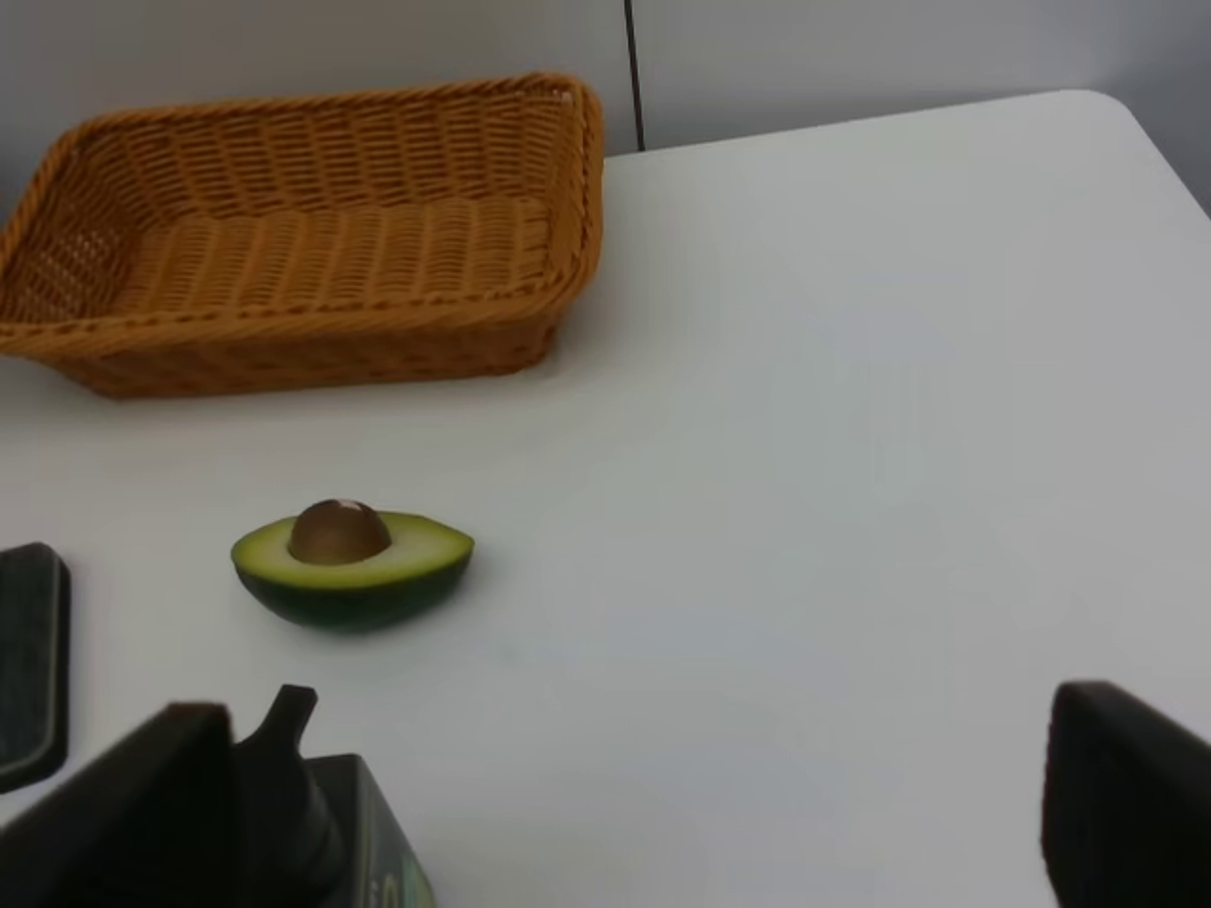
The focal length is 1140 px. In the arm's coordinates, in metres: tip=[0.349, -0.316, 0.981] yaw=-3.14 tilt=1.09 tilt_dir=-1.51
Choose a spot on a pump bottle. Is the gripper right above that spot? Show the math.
Pump bottle: pixel (322, 833)
Where the gripper would land: below the picture
Offset right in the picture ≈ -0.088 m
Offset up in the picture ≈ 0.056 m
Picture right, in the arm's axes = (cos(yaw), sin(yaw)) = (cos(-3.14), sin(-3.14)) = (-1.000, -0.002)
Picture up, in the arm's axes = (-sin(yaw), cos(yaw)) = (0.002, -1.000)
Move = offset right × picture right + offset up × picture up = -0.088 × (-1.000, -0.002) + 0.056 × (0.002, -1.000) = (0.088, -0.056) m
Target = tip + move = (0.349, -0.316) + (0.088, -0.056) = (0.437, -0.372) m
Distance to move = √(0.088² + (-0.056)²) = 0.104 m
Lined up (within 0.02 m)? 0.104 ≥ 0.02, so no
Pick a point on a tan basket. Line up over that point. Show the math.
Tan basket: pixel (303, 349)
Where the gripper would land: below the picture
Offset right in the picture ≈ -0.163 m
Offset up in the picture ≈ 0.317 m
Picture right, in the arm's axes = (cos(yaw), sin(yaw)) = (cos(-3.14), sin(-3.14)) = (-1.000, -0.002)
Picture up, in the arm's axes = (-sin(yaw), cos(yaw)) = (0.002, -1.000)
Move = offset right × picture right + offset up × picture up = -0.163 × (-1.000, -0.002) + 0.317 × (0.002, -1.000) = (0.164, -0.317) m
Target = tip + move = (0.349, -0.316) + (0.164, -0.317) = (0.513, -0.633) m
Distance to move = √(0.164² + (-0.317)²) = 0.357 m
Lined up before the move (within 0.02 m)? 0.357 ≥ 0.02, so no
